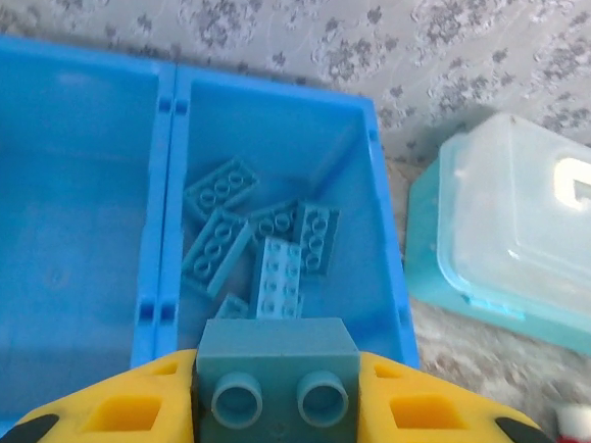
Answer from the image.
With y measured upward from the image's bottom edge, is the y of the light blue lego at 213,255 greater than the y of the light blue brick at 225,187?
no
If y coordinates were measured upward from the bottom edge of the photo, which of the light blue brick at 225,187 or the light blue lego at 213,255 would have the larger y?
the light blue brick
